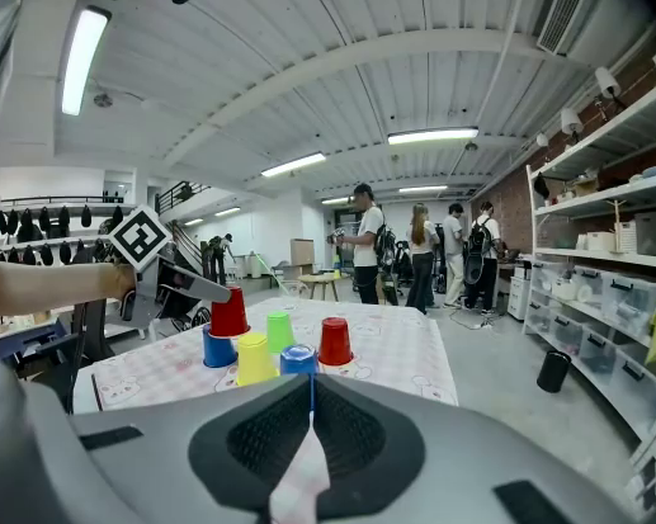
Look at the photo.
Q1. Checking: how far is point (404, 297) from the blue cup @ (217, 352)?
A1. 13.3 ft

Q2. Give me the range from the camera to point (442, 325).
A2. 7.5 ft

Q3. Checking: how far is the blue cup @ (217, 352) from my camera right now?
A3. 1.0 ft

Q4. I want the depth gap: how far behind point (182, 305) is point (404, 297)?
A4. 11.9 ft

